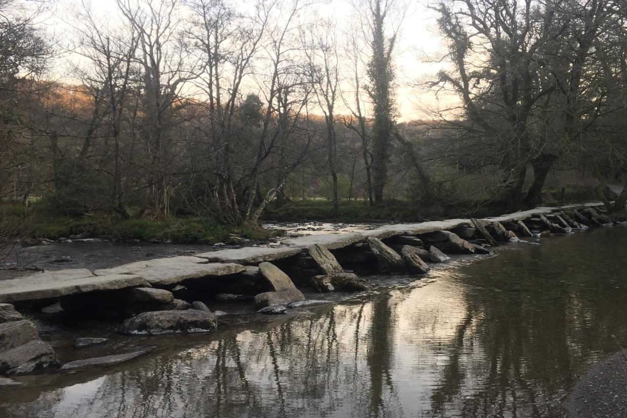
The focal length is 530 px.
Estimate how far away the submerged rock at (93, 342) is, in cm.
582.4
